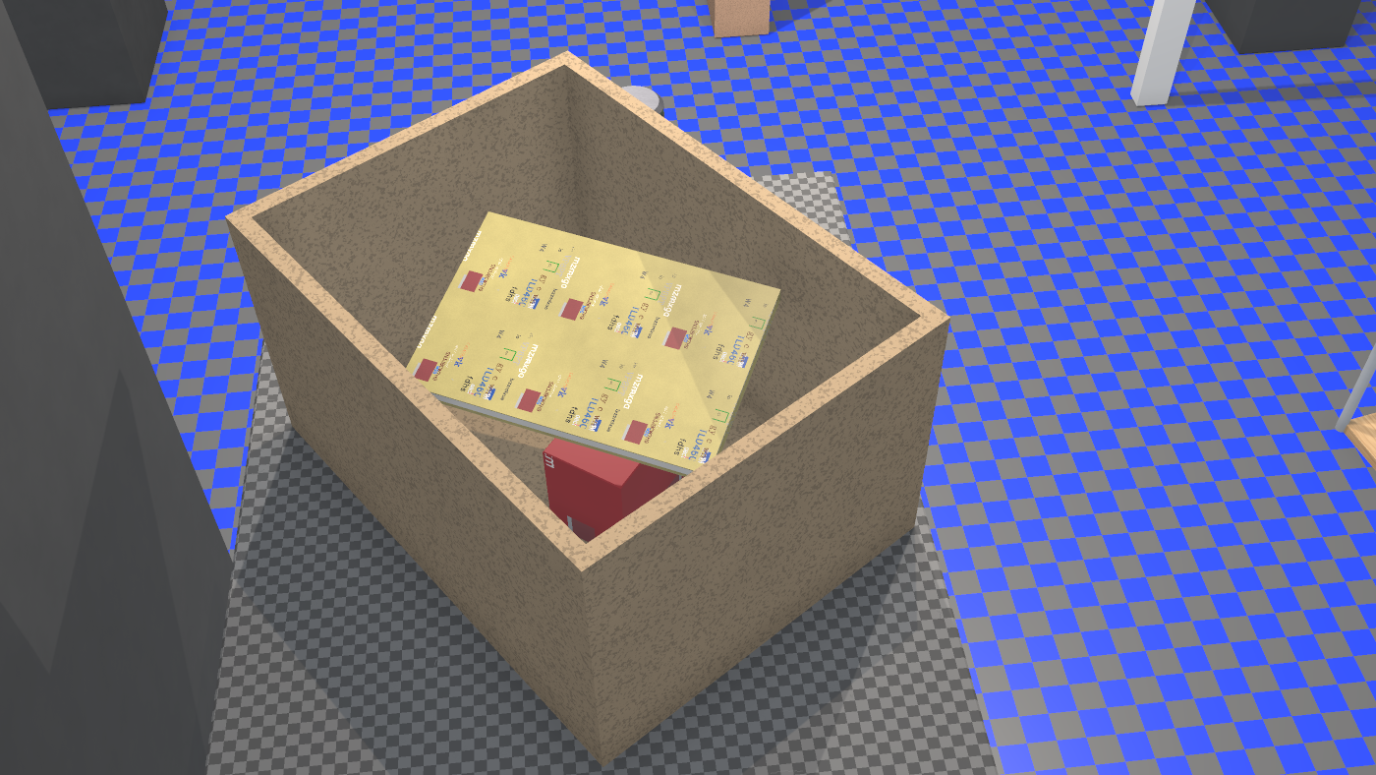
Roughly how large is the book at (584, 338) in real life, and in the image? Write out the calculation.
Actual span ~ 22.6 cm
Opposite edges: (443, 296), (746, 387)
Span in pixels = sqrt((746 - 443)**2 + (387 - 296)**2) = 316 px
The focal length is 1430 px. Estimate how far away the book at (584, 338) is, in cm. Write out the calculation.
Distance = focal length * actual span / span in pixels = 1430 * 22.6 / 316 = 102.3 cm
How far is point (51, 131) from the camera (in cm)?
124.8
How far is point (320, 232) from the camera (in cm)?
104.1
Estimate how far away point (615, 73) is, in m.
2.979
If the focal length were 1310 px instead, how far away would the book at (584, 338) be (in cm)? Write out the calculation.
Distance = focal length * actual span / span in pixels = 1310 * 22.6 / 316 = 93.7 cm
